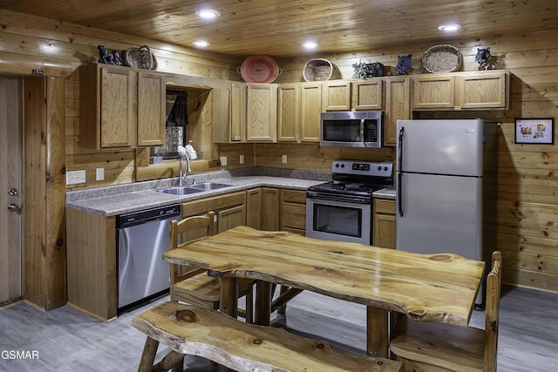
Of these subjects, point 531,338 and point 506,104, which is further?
point 506,104

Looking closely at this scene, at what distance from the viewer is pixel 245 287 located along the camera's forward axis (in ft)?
9.55

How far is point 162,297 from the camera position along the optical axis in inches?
156

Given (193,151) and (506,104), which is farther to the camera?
(193,151)

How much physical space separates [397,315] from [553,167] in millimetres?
2709

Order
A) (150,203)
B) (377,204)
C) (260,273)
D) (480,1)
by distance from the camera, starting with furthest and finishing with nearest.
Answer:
(377,204) → (150,203) → (480,1) → (260,273)

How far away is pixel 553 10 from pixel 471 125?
1011mm

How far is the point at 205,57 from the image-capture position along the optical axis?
5.11m

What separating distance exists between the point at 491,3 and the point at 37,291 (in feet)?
13.8

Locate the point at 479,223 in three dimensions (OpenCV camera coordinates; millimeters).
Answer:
(1710, 319, 3760)

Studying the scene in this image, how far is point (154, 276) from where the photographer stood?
3818mm

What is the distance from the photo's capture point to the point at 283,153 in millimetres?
5766

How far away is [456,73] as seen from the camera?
13.8 feet

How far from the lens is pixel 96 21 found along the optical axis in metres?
3.68

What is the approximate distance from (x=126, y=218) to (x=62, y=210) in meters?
0.66

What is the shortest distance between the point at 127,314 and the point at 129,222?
76 cm

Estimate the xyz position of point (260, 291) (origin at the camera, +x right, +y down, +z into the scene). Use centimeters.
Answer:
(-12, 69, 289)

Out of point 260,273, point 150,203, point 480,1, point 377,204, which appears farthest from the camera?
point 377,204

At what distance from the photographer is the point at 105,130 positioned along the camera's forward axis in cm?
376

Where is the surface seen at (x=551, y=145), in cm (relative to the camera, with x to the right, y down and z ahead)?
(254, -38, 412)

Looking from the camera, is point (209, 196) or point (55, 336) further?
point (209, 196)

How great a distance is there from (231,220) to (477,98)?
106 inches

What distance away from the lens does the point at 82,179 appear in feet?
12.8
